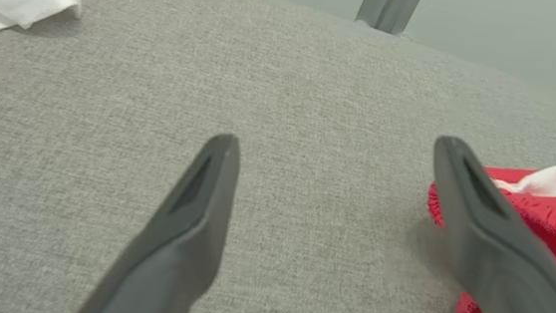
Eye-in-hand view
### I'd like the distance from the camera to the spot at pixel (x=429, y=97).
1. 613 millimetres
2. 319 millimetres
2. 319 millimetres

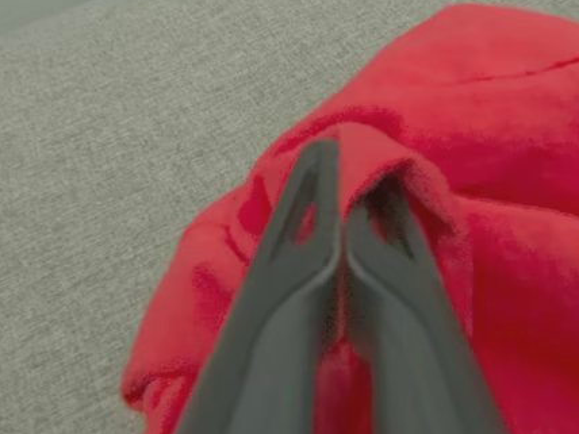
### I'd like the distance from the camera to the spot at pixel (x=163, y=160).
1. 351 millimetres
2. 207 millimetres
2. 207 millimetres

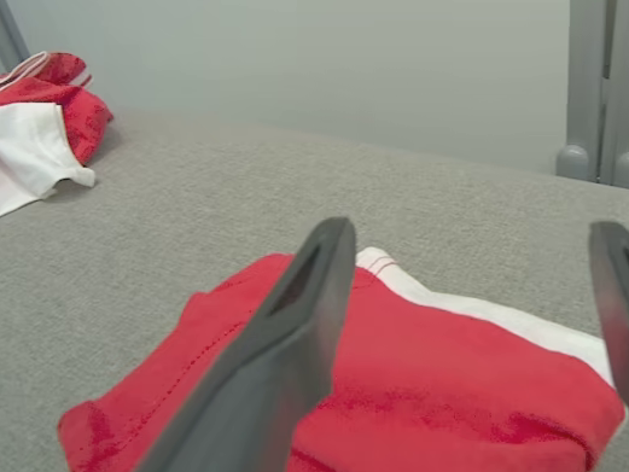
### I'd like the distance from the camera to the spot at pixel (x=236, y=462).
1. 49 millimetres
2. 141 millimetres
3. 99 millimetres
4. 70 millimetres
4. 70 millimetres

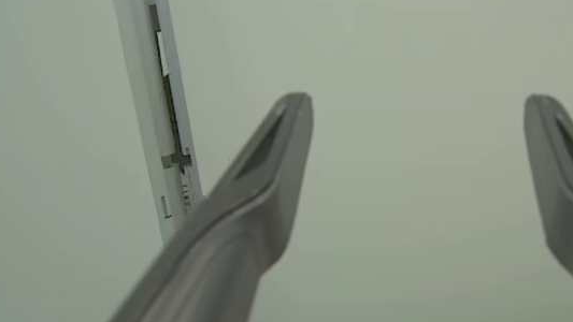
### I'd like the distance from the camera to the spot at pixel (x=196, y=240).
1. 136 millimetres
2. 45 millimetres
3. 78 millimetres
3. 78 millimetres

